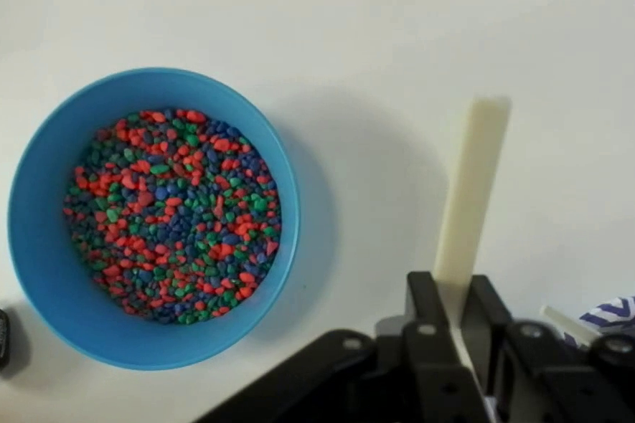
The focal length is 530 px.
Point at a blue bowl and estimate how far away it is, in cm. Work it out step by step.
Location: (125, 340)
Edges: (153, 68), (153, 369)
Apparent size = 369 − 68 = 301 px
Real size ≈ 18.1 cm
Depth = focal length × real size / apparent size = 530 × 18.1 / 301 = 31.9 cm
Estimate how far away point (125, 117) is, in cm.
34.8
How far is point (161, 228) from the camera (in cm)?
35.0
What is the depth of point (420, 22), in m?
0.367
